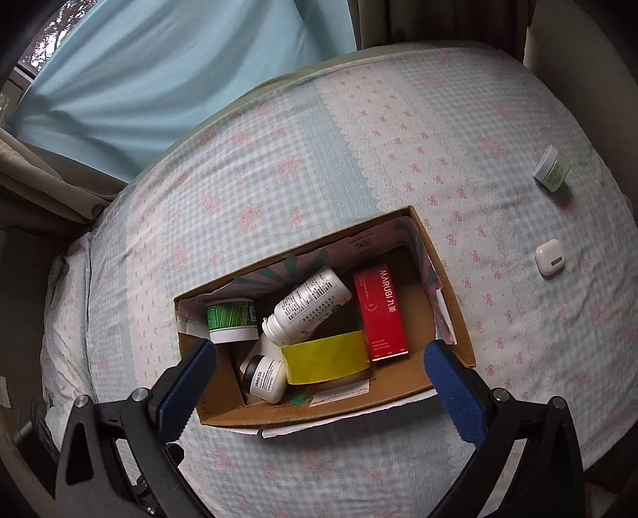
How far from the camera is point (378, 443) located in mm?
256

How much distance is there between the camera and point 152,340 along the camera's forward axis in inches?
16.01

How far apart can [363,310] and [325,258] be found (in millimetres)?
71

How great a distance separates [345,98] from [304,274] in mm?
364

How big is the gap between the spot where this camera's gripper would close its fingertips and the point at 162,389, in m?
0.08

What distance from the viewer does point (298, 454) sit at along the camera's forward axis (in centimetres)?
28.0

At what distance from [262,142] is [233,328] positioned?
0.35 m

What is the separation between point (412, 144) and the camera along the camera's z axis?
0.33 meters

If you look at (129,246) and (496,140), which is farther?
(129,246)

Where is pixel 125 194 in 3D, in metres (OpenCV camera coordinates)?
(-0.621, -0.250, 0.571)

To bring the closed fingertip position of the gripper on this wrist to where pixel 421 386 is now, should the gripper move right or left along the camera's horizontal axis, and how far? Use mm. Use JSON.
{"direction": "right", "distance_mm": 80}

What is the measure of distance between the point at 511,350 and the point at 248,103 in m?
0.70

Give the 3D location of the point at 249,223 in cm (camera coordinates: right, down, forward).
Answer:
(-11.6, -8.0, 38.8)

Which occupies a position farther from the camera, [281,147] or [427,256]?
[281,147]

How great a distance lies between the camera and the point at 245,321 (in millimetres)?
298

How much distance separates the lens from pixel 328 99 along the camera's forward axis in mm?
404

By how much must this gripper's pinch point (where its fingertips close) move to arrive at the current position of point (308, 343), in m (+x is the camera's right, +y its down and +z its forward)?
(-0.012, 0.034, 0.106)

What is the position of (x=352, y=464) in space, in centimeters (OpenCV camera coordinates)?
(4.4, 26.0, 25.6)

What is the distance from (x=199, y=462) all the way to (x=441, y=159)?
2.199 feet

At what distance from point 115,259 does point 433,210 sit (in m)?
0.76

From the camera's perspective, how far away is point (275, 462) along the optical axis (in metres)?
0.28

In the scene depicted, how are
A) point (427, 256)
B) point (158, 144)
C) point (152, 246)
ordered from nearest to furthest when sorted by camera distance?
point (427, 256) → point (152, 246) → point (158, 144)

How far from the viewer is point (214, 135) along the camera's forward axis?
0.47 m

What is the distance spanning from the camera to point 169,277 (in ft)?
1.39

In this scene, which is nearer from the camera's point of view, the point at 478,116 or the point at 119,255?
the point at 478,116

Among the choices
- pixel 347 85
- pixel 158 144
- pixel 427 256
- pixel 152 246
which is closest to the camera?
pixel 427 256

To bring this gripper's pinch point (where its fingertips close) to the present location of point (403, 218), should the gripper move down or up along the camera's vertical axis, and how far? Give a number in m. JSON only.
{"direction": "up", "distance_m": 0.089}
